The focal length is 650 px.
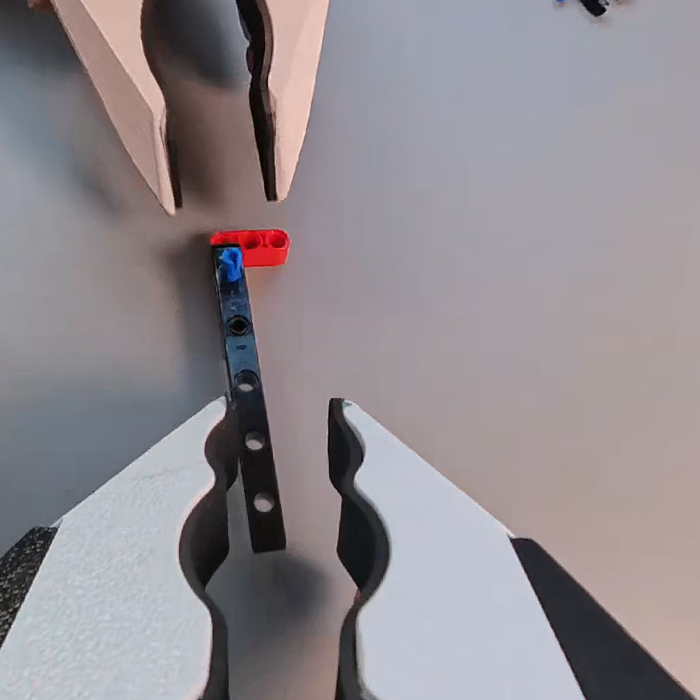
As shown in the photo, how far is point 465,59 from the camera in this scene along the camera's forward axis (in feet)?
0.854

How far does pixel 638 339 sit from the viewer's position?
216 millimetres

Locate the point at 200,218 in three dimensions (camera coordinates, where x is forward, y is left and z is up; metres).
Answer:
(0.206, 0.047, 0.038)

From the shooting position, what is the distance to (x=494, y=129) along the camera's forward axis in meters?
0.247

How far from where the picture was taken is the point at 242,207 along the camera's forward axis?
211 mm

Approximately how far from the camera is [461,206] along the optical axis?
0.228 m

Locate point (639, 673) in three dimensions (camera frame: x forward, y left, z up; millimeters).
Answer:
(72, -33, -37)

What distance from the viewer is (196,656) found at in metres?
0.069

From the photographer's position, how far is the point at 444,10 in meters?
0.270

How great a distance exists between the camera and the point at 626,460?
0.194m

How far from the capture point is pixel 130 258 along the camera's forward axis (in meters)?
0.195
